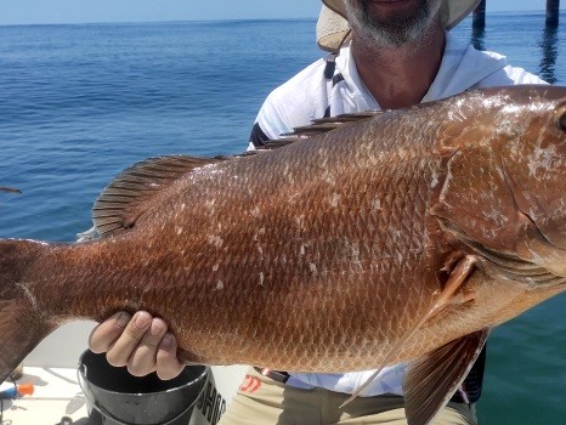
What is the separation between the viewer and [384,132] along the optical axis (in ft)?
6.84

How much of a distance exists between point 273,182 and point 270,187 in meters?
0.02

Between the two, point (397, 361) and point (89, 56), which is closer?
point (397, 361)

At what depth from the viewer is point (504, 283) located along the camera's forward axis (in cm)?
187

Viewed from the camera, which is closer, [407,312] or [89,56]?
[407,312]

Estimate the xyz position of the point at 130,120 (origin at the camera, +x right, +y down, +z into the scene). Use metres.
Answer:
(-4.57, -2.78, 18.95)

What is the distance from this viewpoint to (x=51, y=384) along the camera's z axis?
190 inches

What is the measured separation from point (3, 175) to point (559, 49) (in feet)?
109

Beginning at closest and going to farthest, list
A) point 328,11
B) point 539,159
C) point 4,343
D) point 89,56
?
point 539,159 < point 4,343 < point 328,11 < point 89,56

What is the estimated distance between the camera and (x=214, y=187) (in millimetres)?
2337

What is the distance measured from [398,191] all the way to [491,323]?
0.52 meters

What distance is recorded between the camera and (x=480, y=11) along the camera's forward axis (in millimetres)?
40915

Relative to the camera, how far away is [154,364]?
2.39 m

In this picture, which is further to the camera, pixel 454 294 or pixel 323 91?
pixel 323 91

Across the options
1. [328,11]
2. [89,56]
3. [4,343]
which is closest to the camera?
[4,343]

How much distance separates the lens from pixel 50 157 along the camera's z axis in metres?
14.7

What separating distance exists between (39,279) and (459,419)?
200cm

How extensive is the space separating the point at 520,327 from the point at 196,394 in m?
4.27

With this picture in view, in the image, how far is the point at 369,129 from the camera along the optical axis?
2128 mm

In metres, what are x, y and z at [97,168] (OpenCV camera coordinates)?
(-3.97, -0.97, 13.64)

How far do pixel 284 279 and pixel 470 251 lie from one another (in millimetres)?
631

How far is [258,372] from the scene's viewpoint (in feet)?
11.3

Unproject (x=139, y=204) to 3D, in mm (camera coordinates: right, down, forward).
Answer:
(-563, -34, 2494)
